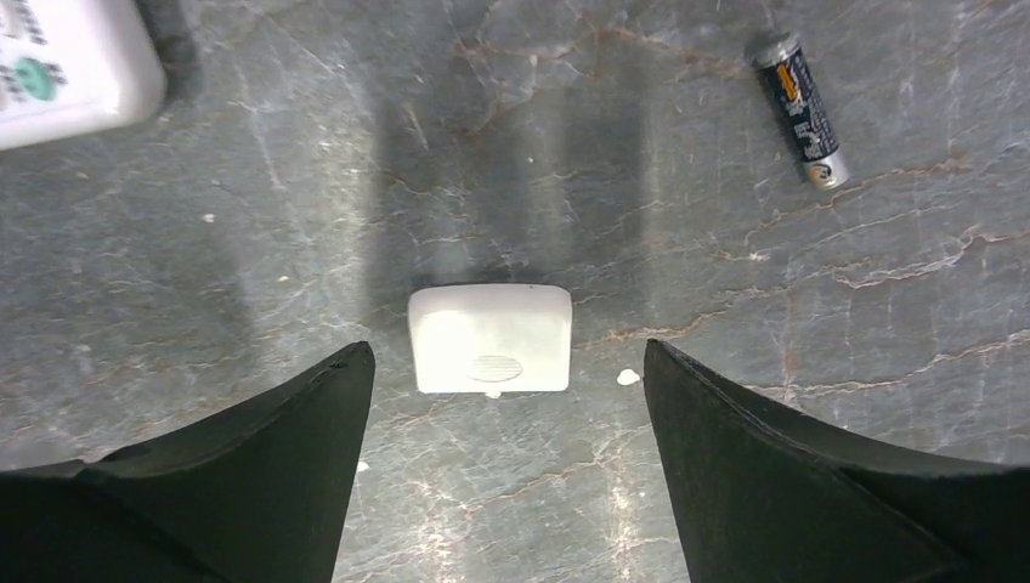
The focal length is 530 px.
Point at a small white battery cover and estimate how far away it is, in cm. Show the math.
Location: (490, 338)
Endpoints: (411, 343), (571, 337)
Size in pixels = sqrt((571 - 411)**2 + (343 - 337)**2) = 160 px
True size ~ 4.9 cm
Distance from the camera = focal length * true size / size in pixels = 530 * 4.9 / 160 = 16.2 cm
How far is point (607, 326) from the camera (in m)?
0.166
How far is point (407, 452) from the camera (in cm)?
18.4
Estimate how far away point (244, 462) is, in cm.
7.8
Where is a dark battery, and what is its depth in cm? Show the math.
Location: (801, 108)
Endpoints: (770, 35), (828, 187)
Size in pixels = sqrt((828 - 770)**2 + (187 - 35)**2) = 163 px
True size ~ 4.3 cm
Distance from the camera = focal length * true size / size in pixels = 530 * 4.3 / 163 = 14.0 cm
